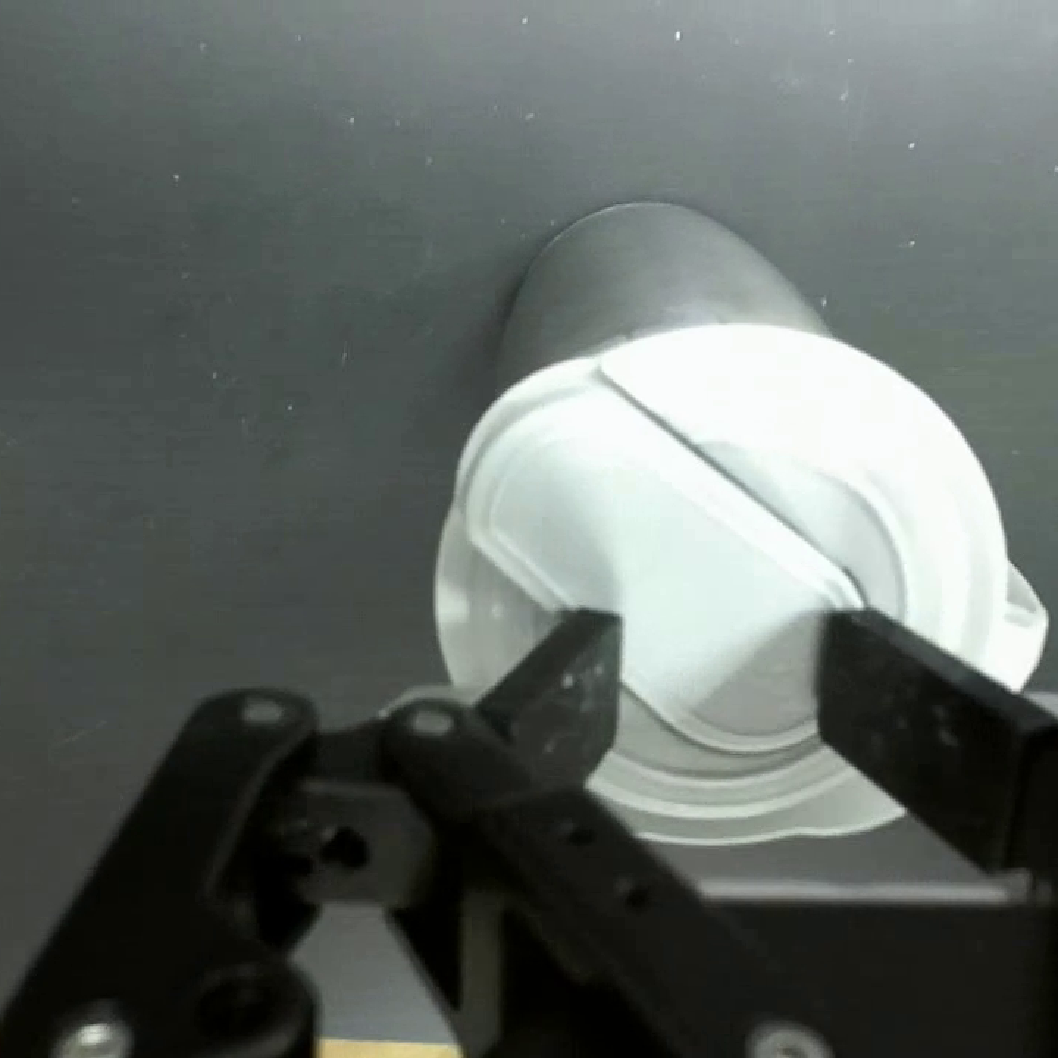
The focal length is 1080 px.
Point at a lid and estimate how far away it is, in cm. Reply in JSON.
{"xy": [725, 487], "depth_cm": 15.9}
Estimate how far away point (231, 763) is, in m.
0.11
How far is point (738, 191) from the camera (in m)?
0.37
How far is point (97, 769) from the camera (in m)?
0.47
